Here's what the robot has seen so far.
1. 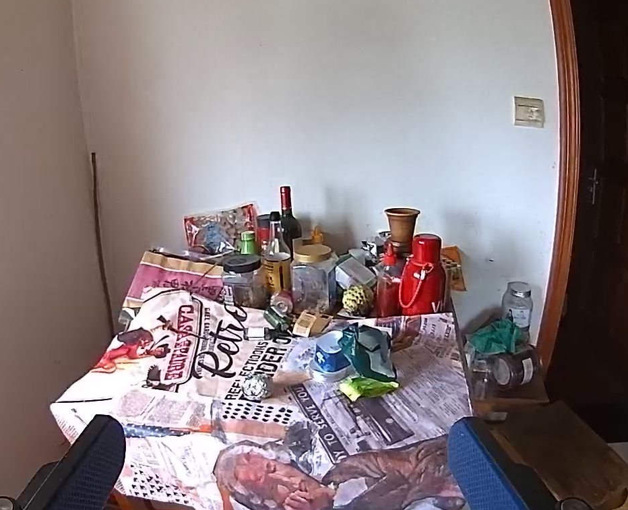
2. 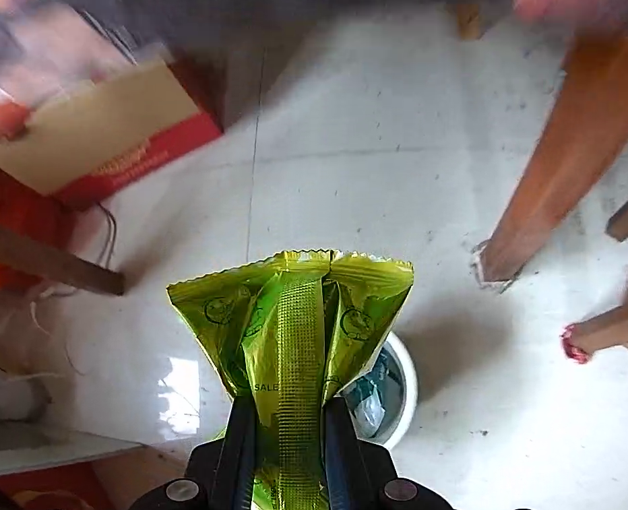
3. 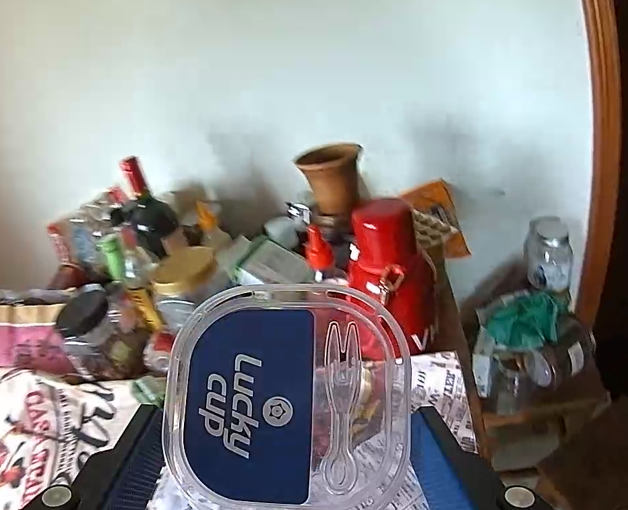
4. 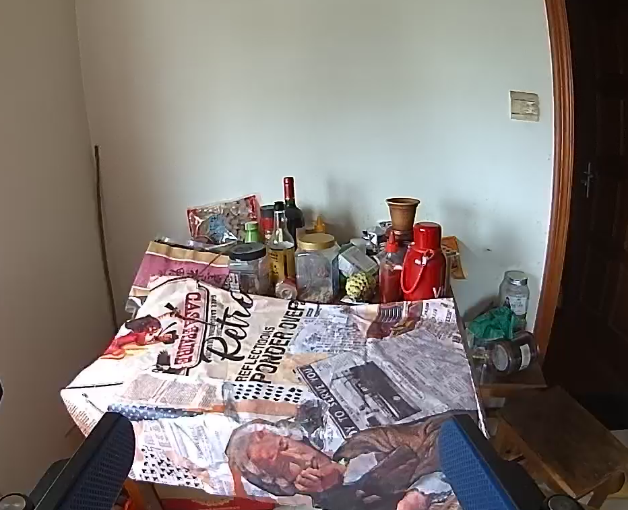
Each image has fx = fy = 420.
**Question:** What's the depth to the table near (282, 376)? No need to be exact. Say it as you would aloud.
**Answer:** twenty-eight inches

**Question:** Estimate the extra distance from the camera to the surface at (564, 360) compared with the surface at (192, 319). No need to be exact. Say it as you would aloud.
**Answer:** thirty-nine inches

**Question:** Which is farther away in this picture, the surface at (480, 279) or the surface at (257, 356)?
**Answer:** the surface at (480, 279)

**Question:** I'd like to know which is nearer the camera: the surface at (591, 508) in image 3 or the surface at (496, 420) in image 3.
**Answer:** the surface at (591, 508) in image 3

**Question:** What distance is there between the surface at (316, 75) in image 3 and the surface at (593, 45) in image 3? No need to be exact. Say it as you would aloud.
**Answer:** nineteen inches

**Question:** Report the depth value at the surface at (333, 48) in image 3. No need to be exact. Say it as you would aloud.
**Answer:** twenty-four inches

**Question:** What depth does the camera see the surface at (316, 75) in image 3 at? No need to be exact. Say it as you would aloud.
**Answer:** twenty-five inches

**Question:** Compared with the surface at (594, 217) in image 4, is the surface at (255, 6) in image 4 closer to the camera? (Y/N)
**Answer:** Y

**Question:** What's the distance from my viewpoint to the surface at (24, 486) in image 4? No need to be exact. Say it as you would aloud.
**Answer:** thirty-four inches

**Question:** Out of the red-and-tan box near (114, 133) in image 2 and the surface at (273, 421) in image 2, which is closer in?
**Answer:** the surface at (273, 421) in image 2

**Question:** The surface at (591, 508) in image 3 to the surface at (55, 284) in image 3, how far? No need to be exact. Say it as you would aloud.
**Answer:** forty-one inches

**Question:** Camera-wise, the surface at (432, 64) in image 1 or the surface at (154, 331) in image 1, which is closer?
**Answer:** the surface at (154, 331) in image 1

